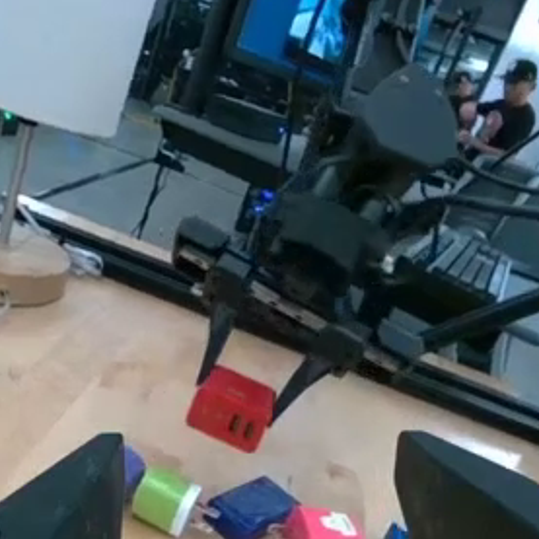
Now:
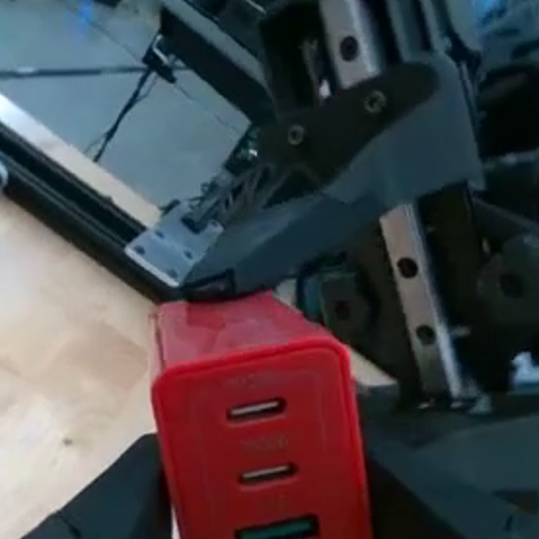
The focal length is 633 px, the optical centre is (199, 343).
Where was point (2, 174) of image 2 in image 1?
[99, 261]
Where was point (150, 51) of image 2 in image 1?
[159, 153]
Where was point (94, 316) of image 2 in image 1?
[184, 333]
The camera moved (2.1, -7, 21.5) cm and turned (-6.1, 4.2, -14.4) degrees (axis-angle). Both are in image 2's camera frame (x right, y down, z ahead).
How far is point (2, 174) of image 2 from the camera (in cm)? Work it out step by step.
Match in image 1: (99, 261)
Lens distortion: small
With the camera's turn undone = (99, 261) rotated by (6.1, -4.2, 14.4) degrees = (82, 161)
Shift in x = 82 - 2 = 80 px
Pixels from centre = 82 - 199 = -117 px
Depth = (focal length * move right - pixels from centre * move ahead) / shift = (633 * 2.1 - (-117) * 21.5) / 80 = (1329.3 - (-2515.5)) / 80 = 3844.8 / 80 = 48.1 cm
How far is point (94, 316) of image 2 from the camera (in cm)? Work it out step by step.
Match in image 1: (184, 333)
Lens distortion: small
With the camera's turn undone = (184, 333) rotated by (6.1, -4.2, 14.4) degrees = (149, 256)
Shift in y = 256 - 316 = -60 px
Pixels from centre = 256 - 343 = -87 px
Depth = (focal length * move down - pixels from centre * move ahead) / shift = (633 * (-7) - (-87) * 21.5) / (-60) = (-4431 - (-1870.5)) / (-60) = -2560.5 / (-60) = 42.7 cm
